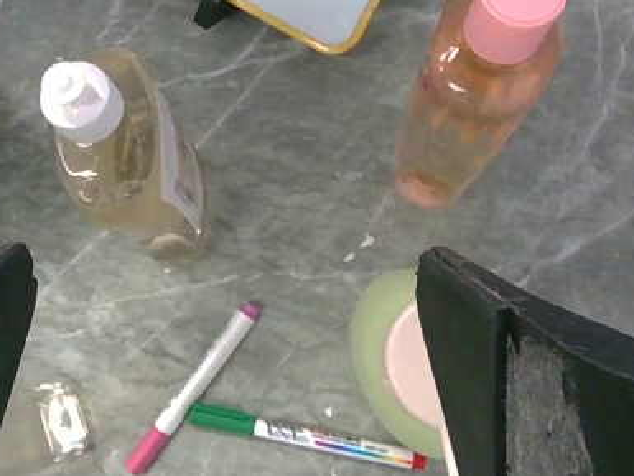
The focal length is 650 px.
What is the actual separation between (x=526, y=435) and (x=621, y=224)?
358 millimetres

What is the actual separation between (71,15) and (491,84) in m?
0.33

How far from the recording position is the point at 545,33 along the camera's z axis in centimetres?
24.4

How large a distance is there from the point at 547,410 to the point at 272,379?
0.32 metres

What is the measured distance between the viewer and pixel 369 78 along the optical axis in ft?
1.45

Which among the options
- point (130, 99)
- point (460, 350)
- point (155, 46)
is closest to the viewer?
point (460, 350)

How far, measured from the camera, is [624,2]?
0.45m

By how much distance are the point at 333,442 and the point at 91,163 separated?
0.22m

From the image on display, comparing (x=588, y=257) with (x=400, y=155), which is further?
(x=588, y=257)

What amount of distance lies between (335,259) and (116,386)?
0.16 m

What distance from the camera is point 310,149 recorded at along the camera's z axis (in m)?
0.43

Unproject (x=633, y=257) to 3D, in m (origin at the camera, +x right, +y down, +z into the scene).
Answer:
(0.192, 0.011, 0.419)

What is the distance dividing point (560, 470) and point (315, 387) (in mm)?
321

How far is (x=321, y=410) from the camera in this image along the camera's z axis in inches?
15.91

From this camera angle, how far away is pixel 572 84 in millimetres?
440

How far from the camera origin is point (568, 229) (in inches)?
16.62

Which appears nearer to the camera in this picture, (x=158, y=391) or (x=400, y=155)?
(x=400, y=155)

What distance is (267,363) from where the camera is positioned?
16.11 inches

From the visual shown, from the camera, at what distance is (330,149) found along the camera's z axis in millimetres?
433

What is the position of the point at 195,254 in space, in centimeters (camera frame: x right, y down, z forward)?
(-7.9, 1.0, 41.3)

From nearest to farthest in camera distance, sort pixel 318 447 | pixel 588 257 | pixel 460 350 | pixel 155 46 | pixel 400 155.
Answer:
pixel 460 350 → pixel 400 155 → pixel 318 447 → pixel 588 257 → pixel 155 46

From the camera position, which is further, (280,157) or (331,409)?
(280,157)

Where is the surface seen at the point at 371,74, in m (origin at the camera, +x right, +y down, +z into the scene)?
(0.037, -0.112, 0.443)
